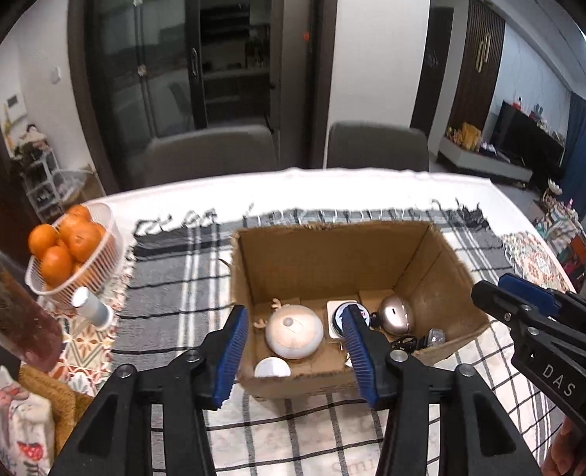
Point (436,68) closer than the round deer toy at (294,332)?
No
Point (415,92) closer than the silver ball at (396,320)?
No
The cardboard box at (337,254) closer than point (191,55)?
Yes
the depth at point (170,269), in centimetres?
Roughly 37.9 centimetres from the viewpoint.
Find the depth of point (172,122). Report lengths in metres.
Roughly 1.242 metres.
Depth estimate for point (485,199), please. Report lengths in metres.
0.602 metres or so.
